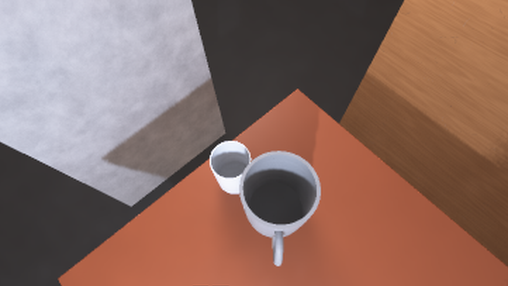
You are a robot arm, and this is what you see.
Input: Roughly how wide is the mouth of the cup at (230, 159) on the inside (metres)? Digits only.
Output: 0.054
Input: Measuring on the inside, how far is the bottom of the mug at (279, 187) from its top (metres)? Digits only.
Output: 0.109
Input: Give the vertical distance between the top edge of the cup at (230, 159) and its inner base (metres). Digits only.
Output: 0.072
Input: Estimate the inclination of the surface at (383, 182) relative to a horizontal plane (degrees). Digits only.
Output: 0
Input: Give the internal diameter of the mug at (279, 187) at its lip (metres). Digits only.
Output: 0.086
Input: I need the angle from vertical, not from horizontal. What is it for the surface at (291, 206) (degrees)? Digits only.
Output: 89
